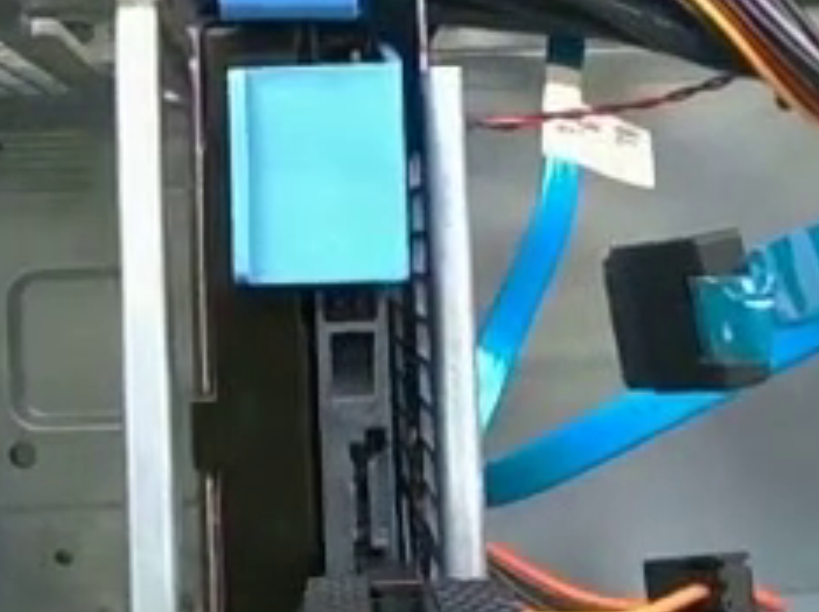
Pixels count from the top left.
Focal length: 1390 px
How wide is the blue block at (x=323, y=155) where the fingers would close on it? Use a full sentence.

For the blue block at (x=323, y=155), the width is 2.1 centimetres.

